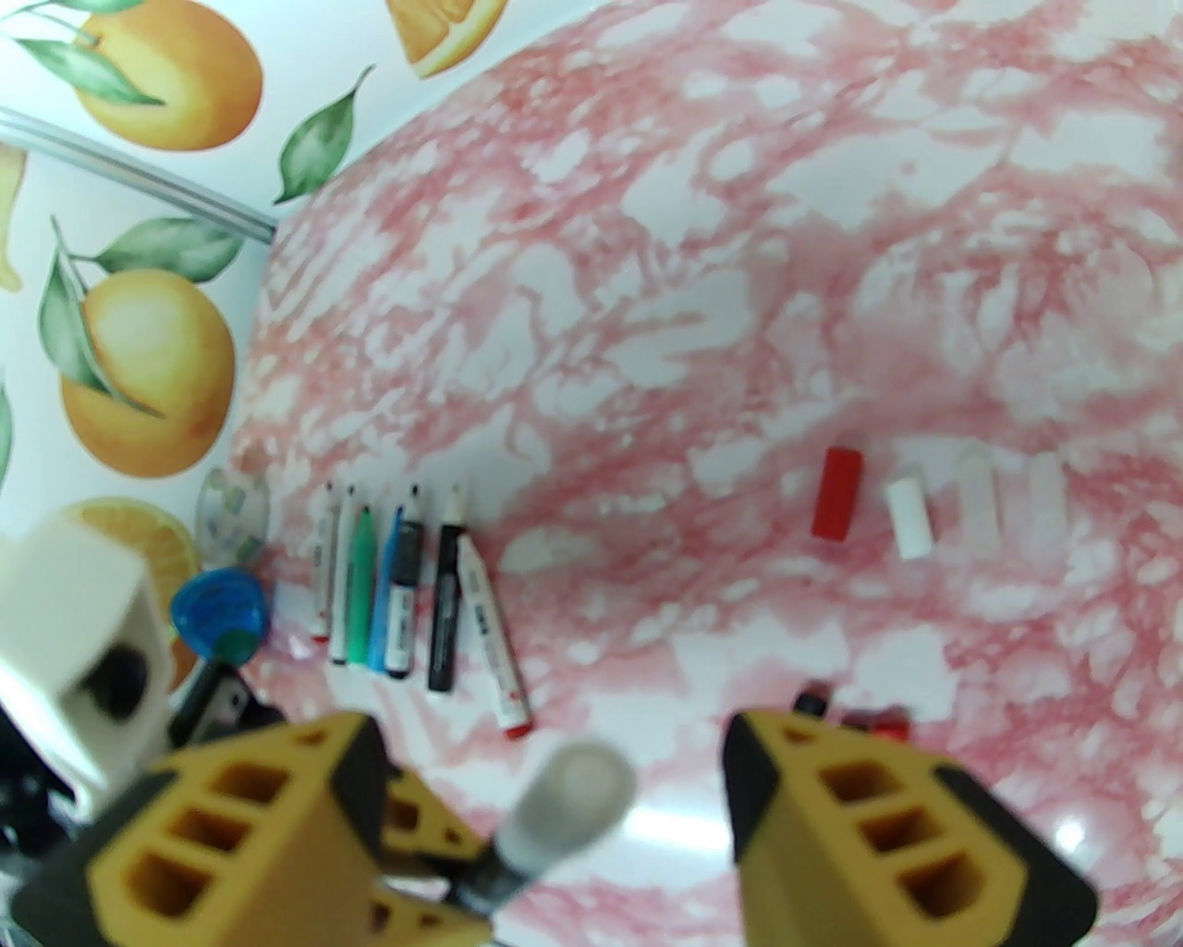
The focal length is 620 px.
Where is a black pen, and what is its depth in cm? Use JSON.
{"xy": [441, 672], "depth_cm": 35.2}
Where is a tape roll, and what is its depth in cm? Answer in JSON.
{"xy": [232, 501], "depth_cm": 55.0}
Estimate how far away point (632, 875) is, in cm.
25.5
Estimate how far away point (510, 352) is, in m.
0.39
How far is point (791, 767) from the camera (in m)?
0.07
